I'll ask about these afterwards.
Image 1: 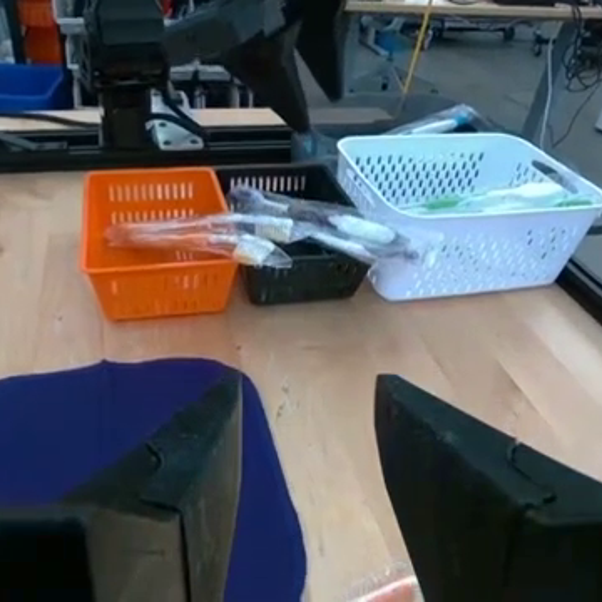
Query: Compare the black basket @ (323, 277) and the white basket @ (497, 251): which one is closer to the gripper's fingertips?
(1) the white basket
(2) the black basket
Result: (2)
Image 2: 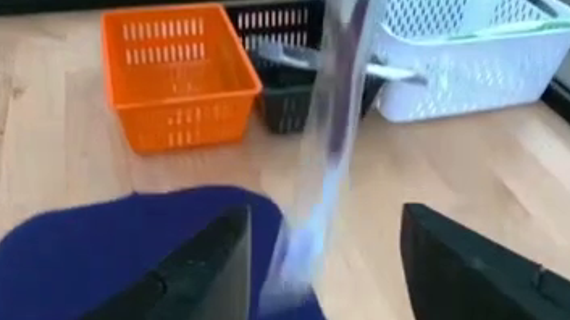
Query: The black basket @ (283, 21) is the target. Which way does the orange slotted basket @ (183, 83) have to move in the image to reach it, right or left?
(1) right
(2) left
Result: (1)
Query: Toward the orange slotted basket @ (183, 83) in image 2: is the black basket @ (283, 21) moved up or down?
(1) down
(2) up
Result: (1)
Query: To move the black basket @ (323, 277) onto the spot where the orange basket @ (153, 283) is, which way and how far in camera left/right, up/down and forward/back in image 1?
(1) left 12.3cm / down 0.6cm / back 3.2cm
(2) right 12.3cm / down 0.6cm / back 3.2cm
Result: (1)
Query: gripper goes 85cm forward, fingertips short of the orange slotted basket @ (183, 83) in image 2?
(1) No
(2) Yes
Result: (1)
